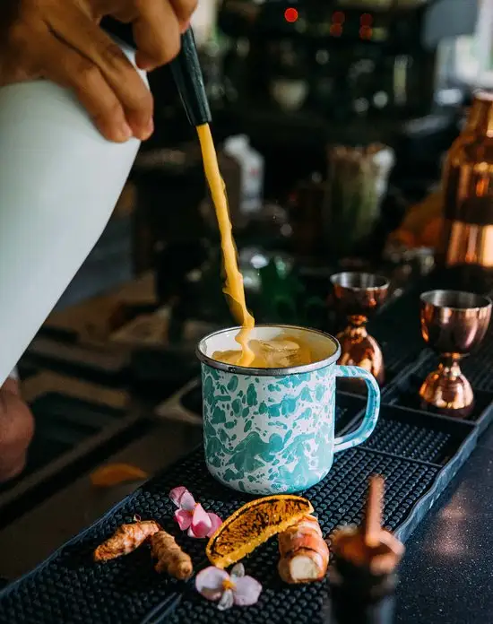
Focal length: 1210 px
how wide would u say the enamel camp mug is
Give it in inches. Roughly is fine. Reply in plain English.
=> 4 inches or so.
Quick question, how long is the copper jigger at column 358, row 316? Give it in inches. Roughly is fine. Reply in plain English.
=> I make the copper jigger at column 358, row 316 about 3 inches.
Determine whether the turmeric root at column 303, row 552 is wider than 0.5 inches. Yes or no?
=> yes
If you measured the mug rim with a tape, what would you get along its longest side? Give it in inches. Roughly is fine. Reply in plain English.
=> I'd guess 3 inches.
